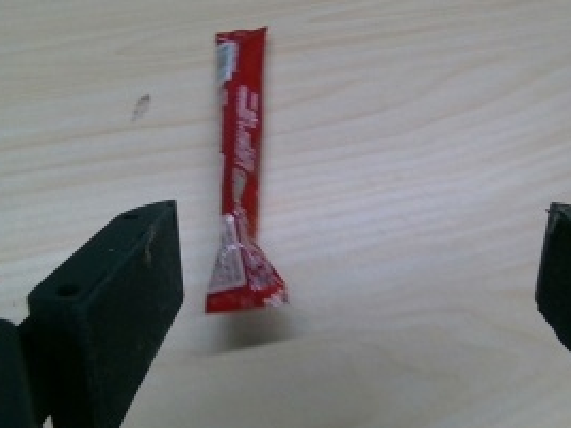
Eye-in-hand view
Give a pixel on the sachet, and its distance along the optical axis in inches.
(x=241, y=173), 7.5 in
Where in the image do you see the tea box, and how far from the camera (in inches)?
I don't see the tea box anywhere in the frame.
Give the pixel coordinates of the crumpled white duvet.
I can't find the crumpled white duvet in this picture.
